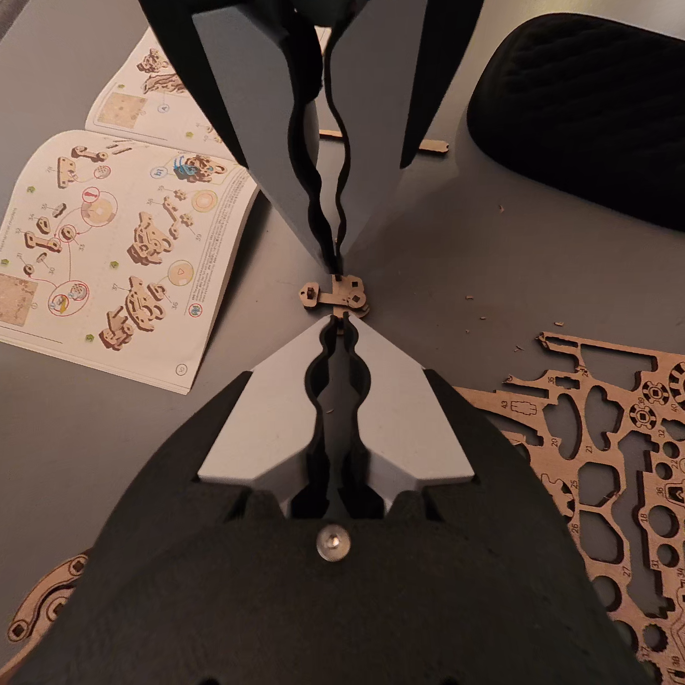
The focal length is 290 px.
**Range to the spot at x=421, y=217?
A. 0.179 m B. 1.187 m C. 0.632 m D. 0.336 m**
A

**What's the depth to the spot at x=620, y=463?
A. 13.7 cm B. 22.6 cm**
A

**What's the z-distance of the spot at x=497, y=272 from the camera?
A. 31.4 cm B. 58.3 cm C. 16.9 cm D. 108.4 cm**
C

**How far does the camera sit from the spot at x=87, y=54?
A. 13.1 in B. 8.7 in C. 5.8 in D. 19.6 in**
B

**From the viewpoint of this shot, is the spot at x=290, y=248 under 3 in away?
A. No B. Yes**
A

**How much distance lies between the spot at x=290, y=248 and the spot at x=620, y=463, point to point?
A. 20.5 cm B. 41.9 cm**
A

